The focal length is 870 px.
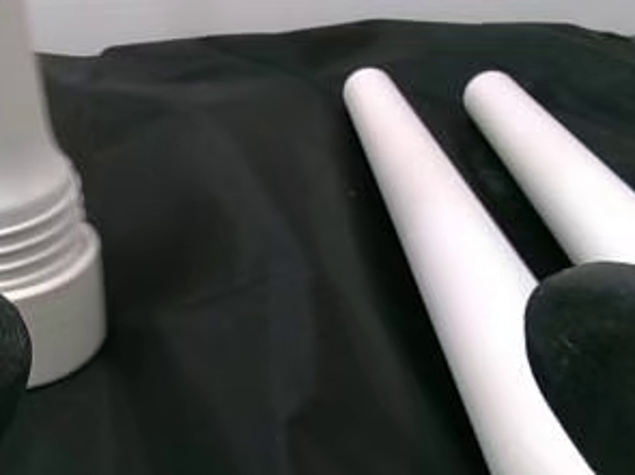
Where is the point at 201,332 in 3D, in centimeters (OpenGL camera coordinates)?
(-3.5, -2.8, -25.5)

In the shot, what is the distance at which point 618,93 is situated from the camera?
1.466 ft

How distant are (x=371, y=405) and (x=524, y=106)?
170mm

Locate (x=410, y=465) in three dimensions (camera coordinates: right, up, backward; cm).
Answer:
(2.1, -5.2, -20.5)

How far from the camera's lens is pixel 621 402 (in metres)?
0.09

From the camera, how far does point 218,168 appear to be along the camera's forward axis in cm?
34.6

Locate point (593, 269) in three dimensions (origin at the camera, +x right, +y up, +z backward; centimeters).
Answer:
(3.2, -0.4, -10.7)

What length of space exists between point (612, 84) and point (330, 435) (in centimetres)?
30.5

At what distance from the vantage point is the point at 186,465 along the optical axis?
0.21m

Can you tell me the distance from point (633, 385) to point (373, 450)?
0.13 meters

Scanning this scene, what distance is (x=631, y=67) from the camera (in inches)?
18.21

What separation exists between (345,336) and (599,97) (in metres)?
0.26

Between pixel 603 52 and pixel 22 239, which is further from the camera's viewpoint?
pixel 603 52

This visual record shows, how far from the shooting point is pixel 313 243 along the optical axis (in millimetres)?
293

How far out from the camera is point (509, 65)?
1.566 feet

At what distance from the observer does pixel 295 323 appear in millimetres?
256

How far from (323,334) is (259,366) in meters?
0.02

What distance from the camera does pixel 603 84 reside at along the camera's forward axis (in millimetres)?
455

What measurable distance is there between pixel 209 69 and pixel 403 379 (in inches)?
10.99
